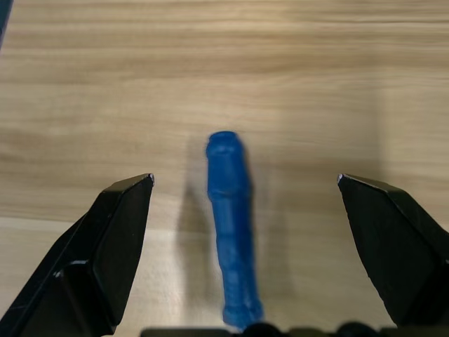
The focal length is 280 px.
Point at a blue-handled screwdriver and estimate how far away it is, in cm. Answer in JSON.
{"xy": [231, 239], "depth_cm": 12.8}
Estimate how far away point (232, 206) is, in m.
0.13
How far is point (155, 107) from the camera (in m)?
0.16
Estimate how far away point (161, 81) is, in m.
0.16
